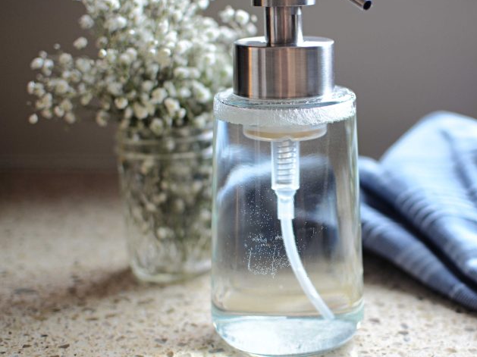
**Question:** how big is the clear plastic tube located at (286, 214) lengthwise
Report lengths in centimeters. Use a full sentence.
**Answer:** The actual length of the clear plastic tube located at (286, 214) is close to 9.8 centimetres.

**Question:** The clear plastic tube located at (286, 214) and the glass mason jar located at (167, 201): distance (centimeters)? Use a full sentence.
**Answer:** The Euclidean distance from the clear plastic tube located at (286, 214) to the glass mason jar located at (167, 201) measures 11.9 centimetres.

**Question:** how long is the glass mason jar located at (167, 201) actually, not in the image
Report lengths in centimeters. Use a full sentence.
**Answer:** Judging from the image, the glass mason jar located at (167, 201) is about 9.1 centimetres long.

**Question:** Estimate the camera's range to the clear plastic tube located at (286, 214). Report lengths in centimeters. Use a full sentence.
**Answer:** The camera's distance to the clear plastic tube located at (286, 214) comes out to 58.6 centimetres.

